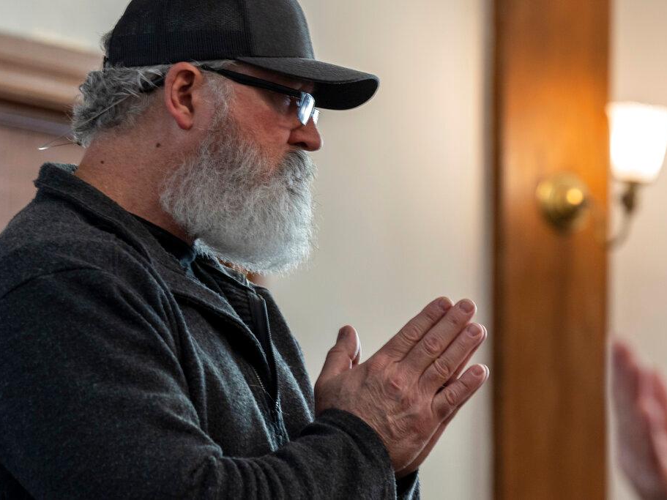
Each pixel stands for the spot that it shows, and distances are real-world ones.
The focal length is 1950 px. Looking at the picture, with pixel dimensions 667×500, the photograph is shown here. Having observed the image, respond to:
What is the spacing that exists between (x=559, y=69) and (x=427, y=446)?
13.2 feet

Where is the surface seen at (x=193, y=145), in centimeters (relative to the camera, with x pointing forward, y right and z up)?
(290, -21, 16)

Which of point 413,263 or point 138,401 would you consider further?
point 413,263

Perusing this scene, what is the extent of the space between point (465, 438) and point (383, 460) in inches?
141

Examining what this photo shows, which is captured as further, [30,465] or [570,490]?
[570,490]

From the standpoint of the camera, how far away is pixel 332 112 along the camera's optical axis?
17.7 ft

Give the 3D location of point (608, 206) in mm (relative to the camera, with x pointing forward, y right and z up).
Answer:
(6478, 911, 143)

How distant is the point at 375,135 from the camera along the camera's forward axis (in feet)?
18.3

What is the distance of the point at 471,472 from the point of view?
5861mm

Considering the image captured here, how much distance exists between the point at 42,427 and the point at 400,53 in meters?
3.79

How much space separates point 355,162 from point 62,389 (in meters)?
3.44

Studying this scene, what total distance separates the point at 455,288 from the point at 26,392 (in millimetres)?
3877

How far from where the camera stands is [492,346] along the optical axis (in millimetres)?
6054

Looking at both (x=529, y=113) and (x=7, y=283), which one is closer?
(x=7, y=283)

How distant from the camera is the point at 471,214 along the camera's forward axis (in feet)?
19.9

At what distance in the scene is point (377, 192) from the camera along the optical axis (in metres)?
5.58

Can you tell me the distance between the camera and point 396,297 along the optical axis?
562 cm

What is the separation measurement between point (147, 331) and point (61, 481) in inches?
9.4

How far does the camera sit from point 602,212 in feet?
21.1

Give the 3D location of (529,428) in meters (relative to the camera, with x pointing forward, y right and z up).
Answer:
(6.08, 0.61, -0.56)

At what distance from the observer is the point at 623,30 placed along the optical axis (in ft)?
22.9
